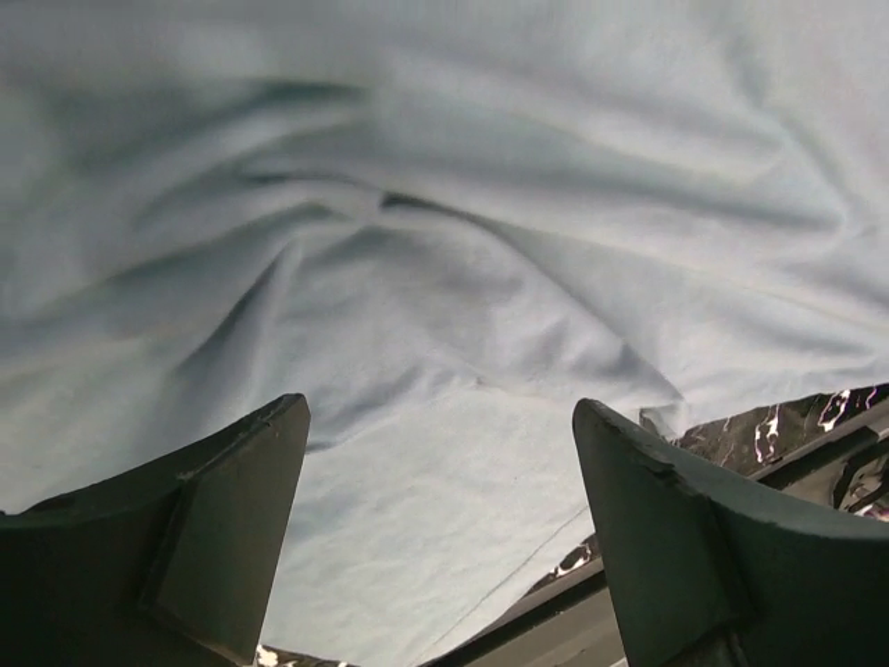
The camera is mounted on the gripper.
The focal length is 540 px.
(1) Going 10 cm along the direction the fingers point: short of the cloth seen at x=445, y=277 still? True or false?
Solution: false
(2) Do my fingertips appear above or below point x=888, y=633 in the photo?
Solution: above
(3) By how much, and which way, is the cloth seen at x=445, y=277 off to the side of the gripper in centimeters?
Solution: 0.1 cm right
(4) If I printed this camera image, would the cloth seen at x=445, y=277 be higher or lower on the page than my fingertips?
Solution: higher
